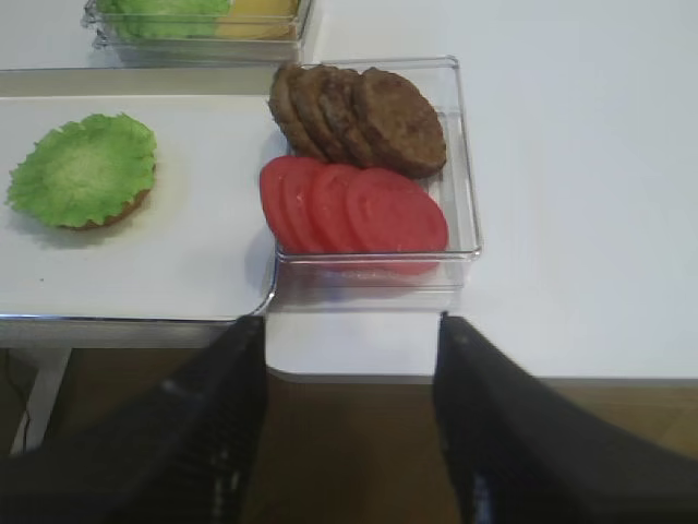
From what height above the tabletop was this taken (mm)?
~333 millimeters

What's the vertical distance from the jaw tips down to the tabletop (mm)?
~217 millimeters

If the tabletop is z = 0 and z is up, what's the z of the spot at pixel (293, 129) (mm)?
~63 millimeters

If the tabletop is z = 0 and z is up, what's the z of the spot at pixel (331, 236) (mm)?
~47 millimeters

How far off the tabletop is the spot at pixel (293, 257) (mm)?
~47 millimeters

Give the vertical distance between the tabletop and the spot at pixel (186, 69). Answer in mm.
~23 millimeters

